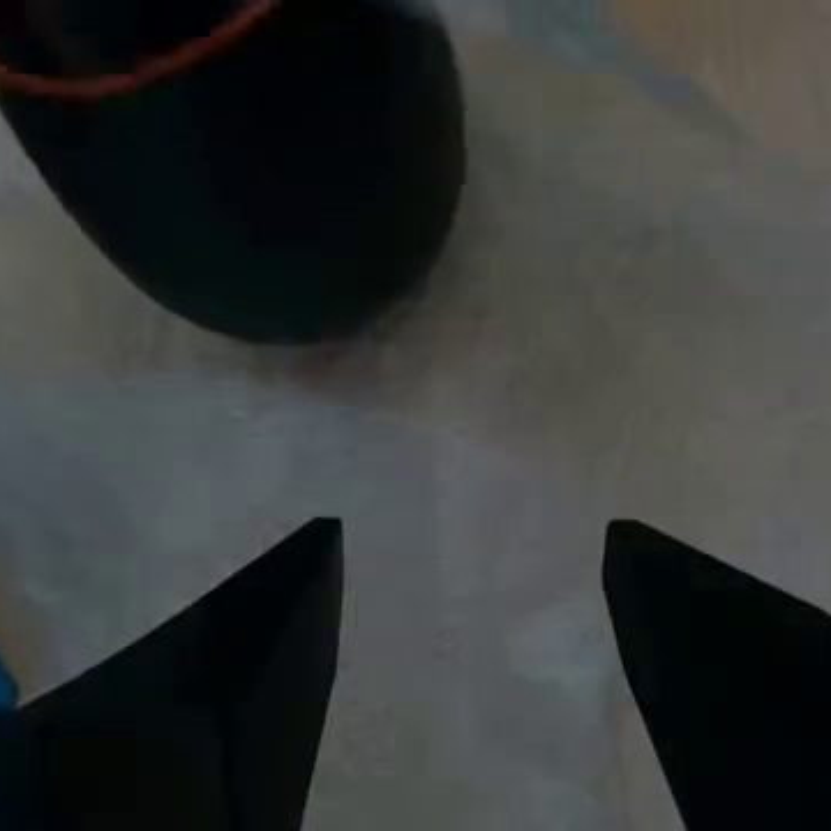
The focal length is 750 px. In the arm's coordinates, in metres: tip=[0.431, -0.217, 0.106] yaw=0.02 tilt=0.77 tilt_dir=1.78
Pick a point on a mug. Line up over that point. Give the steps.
Mug: at (234, 160)
Where the gripper would land: (509, 637)
Error right in the image ≈ -0.044 m
Error up in the image ≈ 0.082 m
Image right, in the arm's axes = (cos(yaw), sin(yaw)) = (cos(0.02), sin(0.02)) = (1.000, 0.020)
Image up, in the arm's axes = (-sin(yaw), cos(yaw)) = (-0.020, 1.000)
Move = error right × image right + error up × image up = -0.044 × (1.000, 0.020) + 0.082 × (-0.020, 1.000) = (-0.046, 0.081) m
Goal = tip + move = (0.431, -0.217) + (-0.046, 0.081) = (0.385, -0.136) m
Length of the move = √((-0.046)² + 0.081²) = 0.093 m
Already lined up (within 0.02 m)? 0.093 ≥ 0.02, so no
